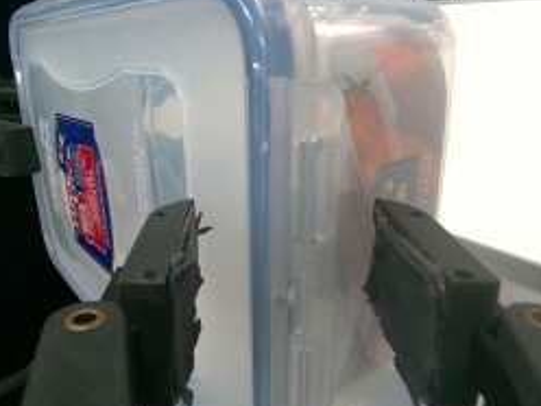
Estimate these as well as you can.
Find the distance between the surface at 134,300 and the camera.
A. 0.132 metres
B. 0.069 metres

B. 0.069 metres

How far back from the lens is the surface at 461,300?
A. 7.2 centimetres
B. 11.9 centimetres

A. 7.2 centimetres

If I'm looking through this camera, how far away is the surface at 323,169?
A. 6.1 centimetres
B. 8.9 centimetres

B. 8.9 centimetres

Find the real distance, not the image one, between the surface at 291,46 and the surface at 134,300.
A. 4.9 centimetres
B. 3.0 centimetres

A. 4.9 centimetres

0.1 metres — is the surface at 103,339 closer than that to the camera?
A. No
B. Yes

B. Yes

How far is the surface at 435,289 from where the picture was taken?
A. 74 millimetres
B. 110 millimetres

A. 74 millimetres

